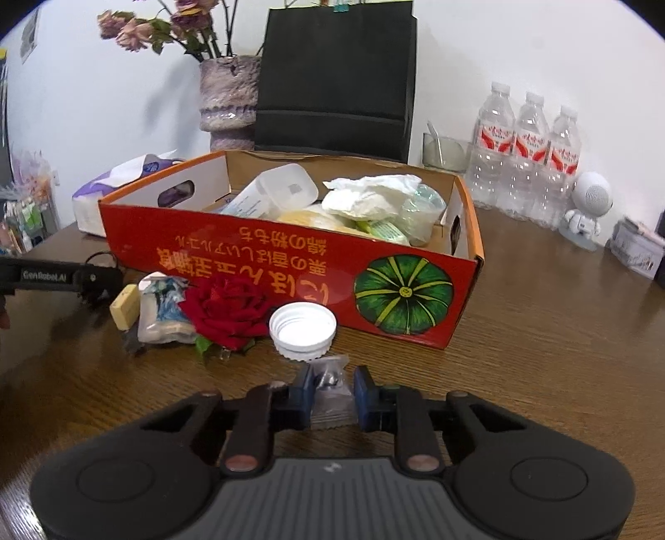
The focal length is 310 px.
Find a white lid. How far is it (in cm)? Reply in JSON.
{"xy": [303, 329], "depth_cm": 18.7}
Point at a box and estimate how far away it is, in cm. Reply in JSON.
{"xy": [379, 287], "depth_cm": 18.3}
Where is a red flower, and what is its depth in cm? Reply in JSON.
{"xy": [227, 310], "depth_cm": 18.1}
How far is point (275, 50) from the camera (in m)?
0.382
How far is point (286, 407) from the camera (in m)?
0.092
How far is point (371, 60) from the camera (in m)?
0.350
